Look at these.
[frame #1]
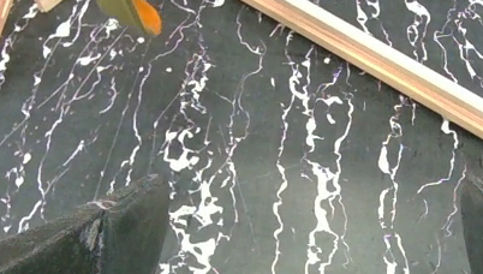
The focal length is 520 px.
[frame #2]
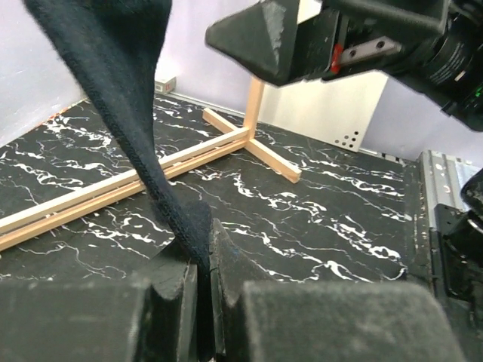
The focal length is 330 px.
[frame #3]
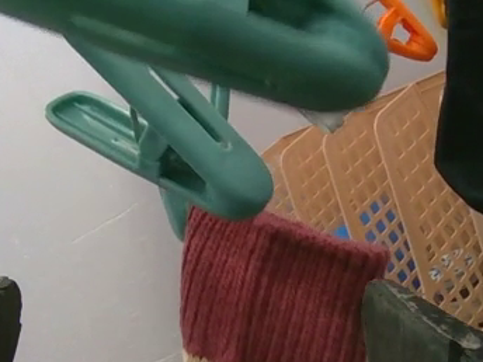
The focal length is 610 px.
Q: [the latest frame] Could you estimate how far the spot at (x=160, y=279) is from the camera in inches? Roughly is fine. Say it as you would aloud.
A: thirty-one inches
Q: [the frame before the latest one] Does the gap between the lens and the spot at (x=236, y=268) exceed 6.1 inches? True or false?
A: false
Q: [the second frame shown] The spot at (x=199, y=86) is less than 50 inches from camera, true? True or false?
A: true
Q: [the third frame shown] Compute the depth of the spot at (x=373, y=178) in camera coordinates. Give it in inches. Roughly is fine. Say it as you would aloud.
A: twenty-eight inches
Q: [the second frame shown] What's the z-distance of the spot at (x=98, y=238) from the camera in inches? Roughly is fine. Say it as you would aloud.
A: seventeen inches
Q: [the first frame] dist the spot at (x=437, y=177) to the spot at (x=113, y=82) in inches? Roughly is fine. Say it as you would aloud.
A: thirteen inches
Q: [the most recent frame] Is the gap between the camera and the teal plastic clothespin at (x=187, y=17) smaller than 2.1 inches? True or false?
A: false
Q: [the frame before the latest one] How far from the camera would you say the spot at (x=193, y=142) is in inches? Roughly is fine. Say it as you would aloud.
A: twenty-six inches
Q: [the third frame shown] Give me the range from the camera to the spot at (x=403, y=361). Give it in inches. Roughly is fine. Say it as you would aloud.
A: five inches
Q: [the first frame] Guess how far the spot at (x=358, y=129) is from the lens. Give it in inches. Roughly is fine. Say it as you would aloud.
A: nineteen inches
